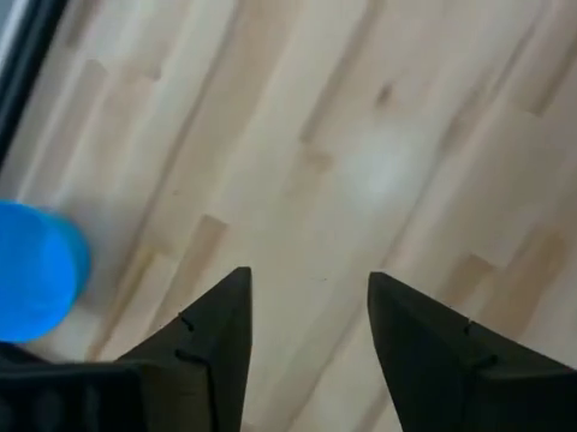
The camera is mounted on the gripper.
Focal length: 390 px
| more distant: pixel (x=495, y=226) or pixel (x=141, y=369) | Pixel (x=495, y=226) |
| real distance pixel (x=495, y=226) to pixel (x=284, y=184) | 193 mm |
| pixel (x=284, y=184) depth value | 349 mm |
